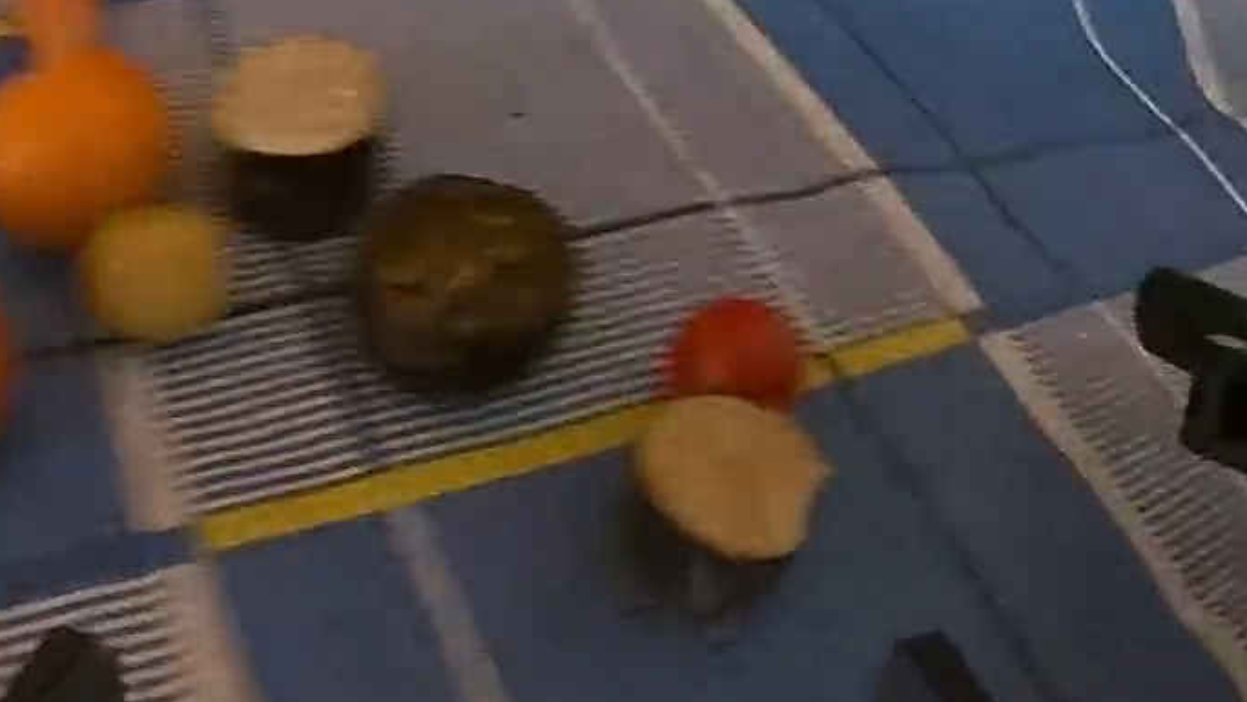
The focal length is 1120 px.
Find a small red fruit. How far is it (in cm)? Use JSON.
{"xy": [737, 351], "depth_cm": 18.9}
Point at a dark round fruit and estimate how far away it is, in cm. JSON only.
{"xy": [463, 281], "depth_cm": 19.0}
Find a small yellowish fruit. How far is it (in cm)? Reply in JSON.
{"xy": [154, 268], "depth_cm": 18.7}
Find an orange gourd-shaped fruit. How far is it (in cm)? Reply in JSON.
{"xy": [59, 123], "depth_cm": 19.1}
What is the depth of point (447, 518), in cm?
18.3
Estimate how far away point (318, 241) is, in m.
0.221
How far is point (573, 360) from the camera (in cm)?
20.9
